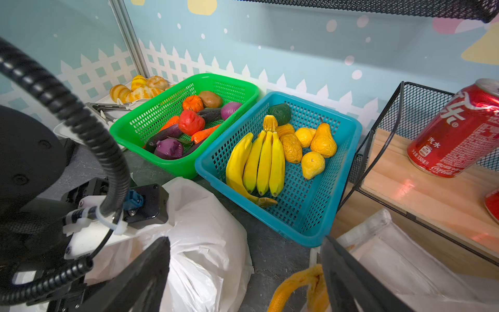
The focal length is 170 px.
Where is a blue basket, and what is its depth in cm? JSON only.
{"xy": [300, 218], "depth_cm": 37.5}
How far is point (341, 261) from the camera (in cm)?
7.5
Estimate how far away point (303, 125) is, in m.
0.52
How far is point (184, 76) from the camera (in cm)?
70.0
